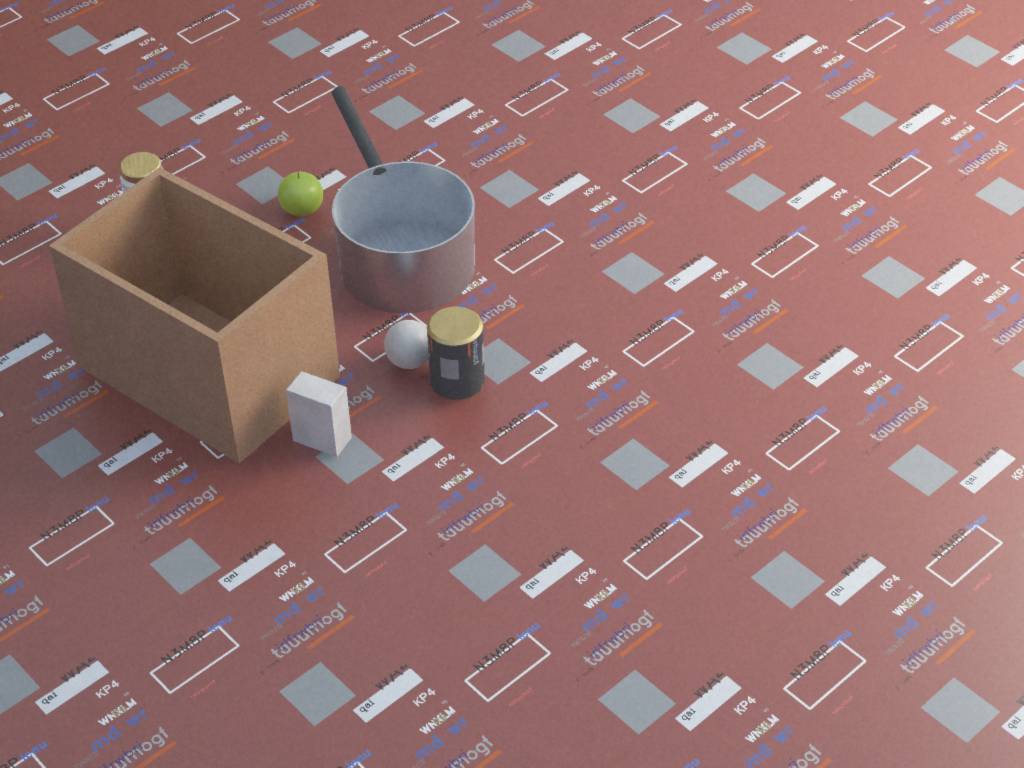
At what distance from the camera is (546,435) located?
96.64 inches

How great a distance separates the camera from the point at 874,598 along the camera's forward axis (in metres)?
2.257

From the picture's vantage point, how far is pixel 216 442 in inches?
95.75

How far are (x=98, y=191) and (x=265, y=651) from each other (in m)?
0.925

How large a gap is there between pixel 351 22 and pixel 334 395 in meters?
0.978

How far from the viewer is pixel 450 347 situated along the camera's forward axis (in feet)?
7.964

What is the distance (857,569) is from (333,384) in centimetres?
69.9

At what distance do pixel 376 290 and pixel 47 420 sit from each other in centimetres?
48.1

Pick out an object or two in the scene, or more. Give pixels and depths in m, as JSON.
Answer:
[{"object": "can", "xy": [456, 353], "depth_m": 2.435}, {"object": "box", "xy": [319, 413], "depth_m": 2.386}]

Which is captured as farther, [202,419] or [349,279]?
[349,279]

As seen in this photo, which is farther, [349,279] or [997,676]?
[349,279]

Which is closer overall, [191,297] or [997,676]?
[997,676]

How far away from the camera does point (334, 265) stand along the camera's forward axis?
2.698m

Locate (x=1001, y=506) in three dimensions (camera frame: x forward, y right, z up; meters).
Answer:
(2.357, 0.619, -0.155)

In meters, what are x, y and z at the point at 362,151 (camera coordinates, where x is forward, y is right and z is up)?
(2.697, -0.216, 0.337)

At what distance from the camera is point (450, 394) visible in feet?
8.172

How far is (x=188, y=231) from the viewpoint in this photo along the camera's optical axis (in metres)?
2.540

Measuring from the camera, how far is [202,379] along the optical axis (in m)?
2.353
